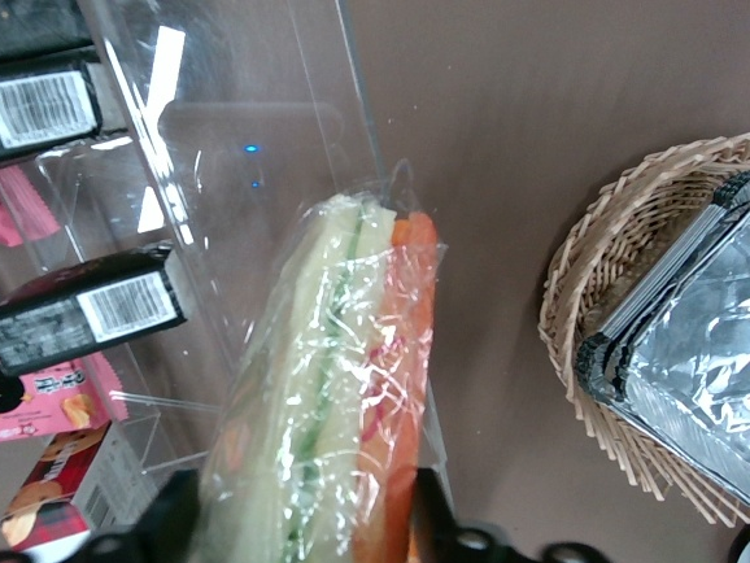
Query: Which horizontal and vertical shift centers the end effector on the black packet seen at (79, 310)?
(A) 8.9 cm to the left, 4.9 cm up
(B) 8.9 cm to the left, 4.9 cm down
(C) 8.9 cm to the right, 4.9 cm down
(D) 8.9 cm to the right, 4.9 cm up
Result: A
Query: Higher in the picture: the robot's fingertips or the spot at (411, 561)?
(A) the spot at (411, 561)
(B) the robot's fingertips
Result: B
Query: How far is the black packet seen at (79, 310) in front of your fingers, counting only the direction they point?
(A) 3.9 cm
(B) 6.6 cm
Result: A
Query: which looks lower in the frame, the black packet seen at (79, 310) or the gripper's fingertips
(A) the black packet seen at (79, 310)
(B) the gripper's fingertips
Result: B
